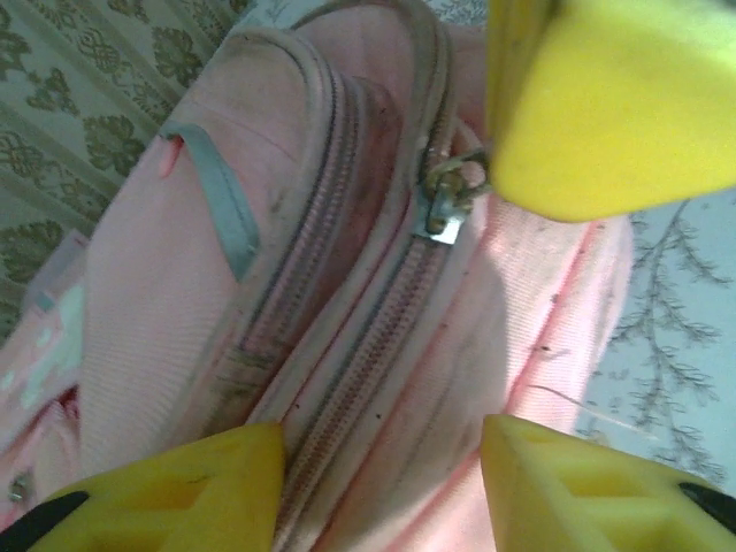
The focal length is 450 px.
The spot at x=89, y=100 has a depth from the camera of 0.466 m.
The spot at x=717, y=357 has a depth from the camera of 0.198 m.
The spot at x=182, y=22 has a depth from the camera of 0.543 m.
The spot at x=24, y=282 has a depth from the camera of 0.438 m.
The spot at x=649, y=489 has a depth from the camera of 0.063 m.
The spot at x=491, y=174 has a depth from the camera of 0.063 m.
